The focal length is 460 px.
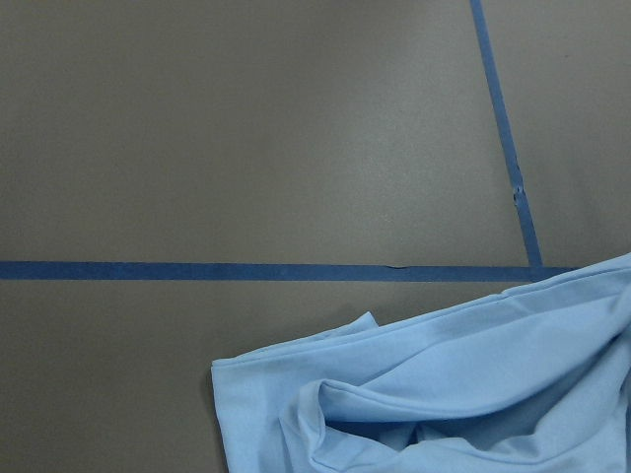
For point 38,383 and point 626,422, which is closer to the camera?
point 38,383

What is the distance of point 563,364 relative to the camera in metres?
0.256

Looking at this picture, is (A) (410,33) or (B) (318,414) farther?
(A) (410,33)

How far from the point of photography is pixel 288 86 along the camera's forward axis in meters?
0.313

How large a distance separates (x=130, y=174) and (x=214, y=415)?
145 mm

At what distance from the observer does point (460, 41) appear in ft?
1.168

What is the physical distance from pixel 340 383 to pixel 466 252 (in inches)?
4.76

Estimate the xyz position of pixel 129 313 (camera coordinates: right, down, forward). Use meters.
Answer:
(-0.099, 0.040, 0.244)

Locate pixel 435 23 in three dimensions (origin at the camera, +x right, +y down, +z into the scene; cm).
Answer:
(9.3, -16.9, 35.8)

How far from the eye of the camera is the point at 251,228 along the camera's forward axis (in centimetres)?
27.2

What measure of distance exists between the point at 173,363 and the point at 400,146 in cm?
19.7

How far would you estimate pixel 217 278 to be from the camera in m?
0.257

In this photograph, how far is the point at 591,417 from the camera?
246mm

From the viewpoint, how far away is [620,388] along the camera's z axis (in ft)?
0.860

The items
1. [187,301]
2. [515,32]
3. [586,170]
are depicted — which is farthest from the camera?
[515,32]

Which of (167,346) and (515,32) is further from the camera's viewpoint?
(515,32)

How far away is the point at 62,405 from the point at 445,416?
19.1cm

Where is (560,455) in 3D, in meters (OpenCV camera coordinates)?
(0.125, 0.111, 0.234)

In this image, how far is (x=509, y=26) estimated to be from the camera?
37.2 cm

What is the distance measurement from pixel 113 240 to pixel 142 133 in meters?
0.071

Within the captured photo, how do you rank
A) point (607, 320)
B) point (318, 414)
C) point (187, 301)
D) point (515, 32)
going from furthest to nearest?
1. point (515, 32)
2. point (607, 320)
3. point (187, 301)
4. point (318, 414)

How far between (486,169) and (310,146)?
4.88 inches

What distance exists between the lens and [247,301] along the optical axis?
0.255m
